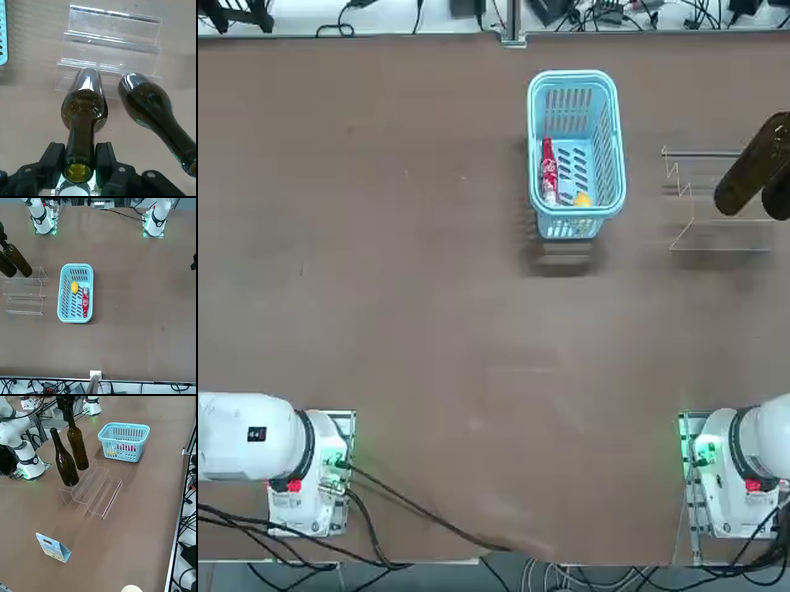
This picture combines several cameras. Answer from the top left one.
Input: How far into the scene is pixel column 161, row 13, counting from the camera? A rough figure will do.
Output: 0.52m.
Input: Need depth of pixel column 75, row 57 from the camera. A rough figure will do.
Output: 0.55m.
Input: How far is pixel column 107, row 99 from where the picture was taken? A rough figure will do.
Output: 0.60m.
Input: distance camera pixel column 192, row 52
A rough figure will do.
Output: 0.56m.
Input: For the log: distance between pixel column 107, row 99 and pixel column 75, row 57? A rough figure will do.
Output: 0.19m.
